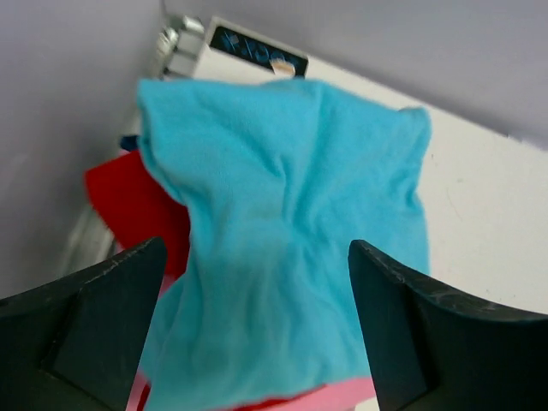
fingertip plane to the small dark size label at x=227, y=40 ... 28.8 centimeters
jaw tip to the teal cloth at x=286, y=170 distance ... 5.1 centimeters
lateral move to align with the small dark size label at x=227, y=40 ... left 4.0 centimeters
